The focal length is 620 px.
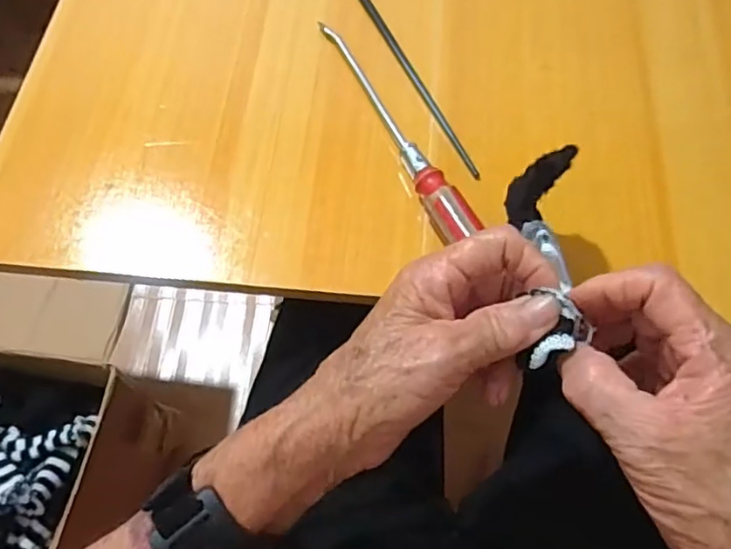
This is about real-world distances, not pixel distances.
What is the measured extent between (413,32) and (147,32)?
0.672 ft

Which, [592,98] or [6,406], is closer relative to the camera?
[592,98]

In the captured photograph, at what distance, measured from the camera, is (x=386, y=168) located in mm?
415

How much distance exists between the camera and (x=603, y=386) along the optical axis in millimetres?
247

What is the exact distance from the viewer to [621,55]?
1.511 feet

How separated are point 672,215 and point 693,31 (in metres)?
0.171

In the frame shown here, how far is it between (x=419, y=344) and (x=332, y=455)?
0.198ft

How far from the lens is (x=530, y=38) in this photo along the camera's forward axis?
47.2cm

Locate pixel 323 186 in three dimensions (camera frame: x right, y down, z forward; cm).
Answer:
(-2.8, -5.9, 41.3)

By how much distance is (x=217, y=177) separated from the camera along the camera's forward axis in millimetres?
417

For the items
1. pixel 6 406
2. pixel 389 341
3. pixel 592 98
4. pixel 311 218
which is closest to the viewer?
pixel 389 341

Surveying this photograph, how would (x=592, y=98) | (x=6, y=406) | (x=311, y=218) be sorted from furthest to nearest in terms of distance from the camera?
(x=6, y=406), (x=592, y=98), (x=311, y=218)

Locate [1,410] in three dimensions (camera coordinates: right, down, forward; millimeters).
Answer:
(-378, 141, 647)

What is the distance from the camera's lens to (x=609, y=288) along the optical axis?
0.265 metres

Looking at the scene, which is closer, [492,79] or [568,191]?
[568,191]

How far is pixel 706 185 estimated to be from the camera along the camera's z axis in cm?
41.1

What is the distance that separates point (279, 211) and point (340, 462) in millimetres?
190

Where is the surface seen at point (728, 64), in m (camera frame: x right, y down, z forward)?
(0.271, -0.157, 0.454)

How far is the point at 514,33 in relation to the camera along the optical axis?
0.475 meters

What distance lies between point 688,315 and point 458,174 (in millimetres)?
200

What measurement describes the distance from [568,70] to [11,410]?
63.4 centimetres

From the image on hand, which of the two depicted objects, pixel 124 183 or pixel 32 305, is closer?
pixel 124 183

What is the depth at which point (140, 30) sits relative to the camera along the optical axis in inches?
18.67
